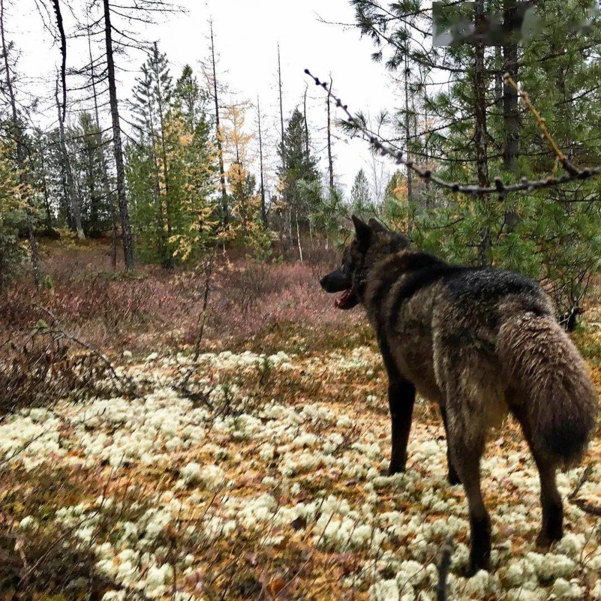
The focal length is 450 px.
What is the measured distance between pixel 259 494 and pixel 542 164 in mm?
9807

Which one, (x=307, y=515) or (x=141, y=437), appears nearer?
(x=307, y=515)

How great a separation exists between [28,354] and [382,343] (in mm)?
4321

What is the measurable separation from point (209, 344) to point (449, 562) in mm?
8483

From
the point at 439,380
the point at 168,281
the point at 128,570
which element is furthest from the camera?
the point at 168,281

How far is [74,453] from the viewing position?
4121 millimetres

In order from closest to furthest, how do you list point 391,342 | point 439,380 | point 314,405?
point 439,380 → point 391,342 → point 314,405

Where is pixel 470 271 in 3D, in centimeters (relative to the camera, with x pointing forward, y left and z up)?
(325, -123, 21)

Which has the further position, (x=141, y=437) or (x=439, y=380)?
(x=141, y=437)

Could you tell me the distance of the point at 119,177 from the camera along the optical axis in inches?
715

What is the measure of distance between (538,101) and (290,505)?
664 cm

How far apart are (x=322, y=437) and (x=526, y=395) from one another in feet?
9.03

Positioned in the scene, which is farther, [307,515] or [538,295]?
[307,515]

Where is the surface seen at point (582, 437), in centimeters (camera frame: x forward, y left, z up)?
(228, -144, -70)

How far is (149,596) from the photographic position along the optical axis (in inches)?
92.8

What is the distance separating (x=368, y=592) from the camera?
8.50ft

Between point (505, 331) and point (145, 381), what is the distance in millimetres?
5079

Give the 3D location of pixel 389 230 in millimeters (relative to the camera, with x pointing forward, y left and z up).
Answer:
(4965, -990, 774)

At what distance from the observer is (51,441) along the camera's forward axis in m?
4.16

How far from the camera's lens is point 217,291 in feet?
46.1

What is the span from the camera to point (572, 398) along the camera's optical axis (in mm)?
2324

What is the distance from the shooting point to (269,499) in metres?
3.45

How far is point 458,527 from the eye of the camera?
127 inches
